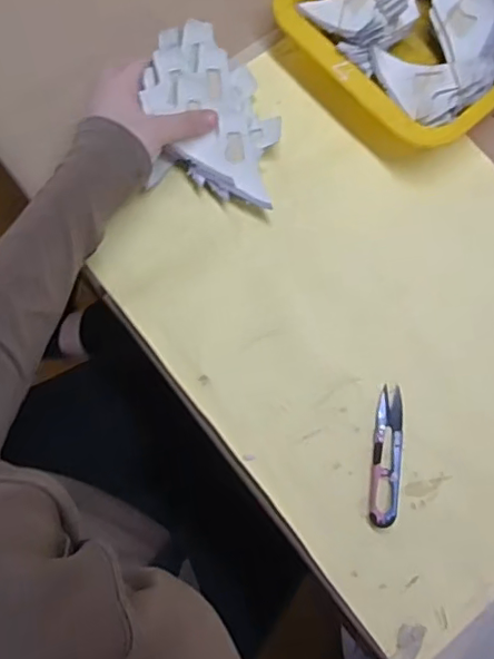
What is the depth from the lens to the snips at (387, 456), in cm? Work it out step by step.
Edges: (392, 387), (381, 528)
Actual size parallel to the image plane: about 10.3 cm
Apparent size = sqrt((392 - 381)^2 + (528 - 387)^2) = 141 px
Focal length: about 640 px
Distance from the camera = focal length * actual size / apparent size = 640 * 10.3 / 141 = 46.8 cm
